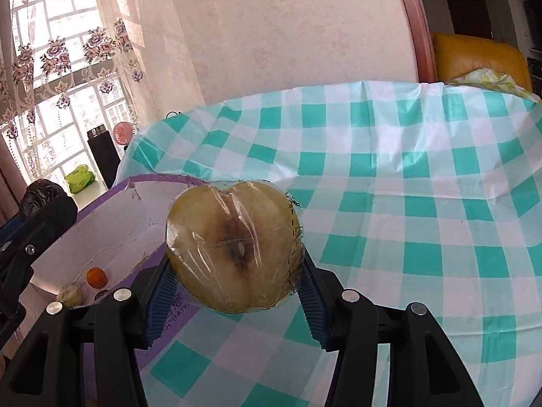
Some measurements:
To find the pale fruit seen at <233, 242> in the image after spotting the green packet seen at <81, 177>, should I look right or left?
right
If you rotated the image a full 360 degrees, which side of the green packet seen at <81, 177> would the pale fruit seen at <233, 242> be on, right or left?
right
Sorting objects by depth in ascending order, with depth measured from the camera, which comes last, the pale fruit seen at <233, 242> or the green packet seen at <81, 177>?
the green packet
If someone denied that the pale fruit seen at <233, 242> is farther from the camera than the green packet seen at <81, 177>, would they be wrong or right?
right
